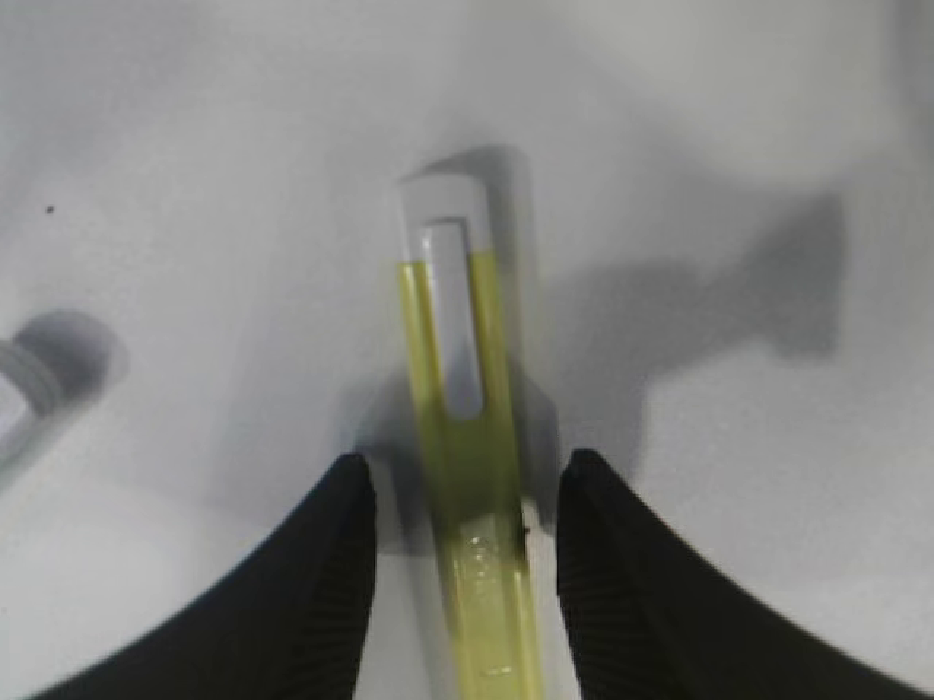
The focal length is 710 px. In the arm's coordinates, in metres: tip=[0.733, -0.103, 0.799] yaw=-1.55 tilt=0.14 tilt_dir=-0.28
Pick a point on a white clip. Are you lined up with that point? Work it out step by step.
White clip: pixel (464, 336)
Where the gripper would land: (462, 471)
Error right in the picture: about 0.000 m
Error up in the picture: about 0.026 m
Picture right, in the arm's axes = (cos(yaw), sin(yaw)) = (cos(-1.55), sin(-1.55)) = (0.021, -1.000)
Picture up, in the arm's axes = (-sin(yaw), cos(yaw)) = (1.000, 0.021)
Move = error right * picture right + error up * picture up = 0.000 * (0.021, -1.000) + 0.026 * (1.000, 0.021) = (0.026, 0.001) m
Goal = tip + move = (0.733, -0.103) + (0.026, 0.001) = (0.759, -0.102) m
Length of the move = sqrt(0.026^2 + 0.001^2) = 0.026 m
Lined up (within 0.02 m)? 0.026 >= 0.02, so no
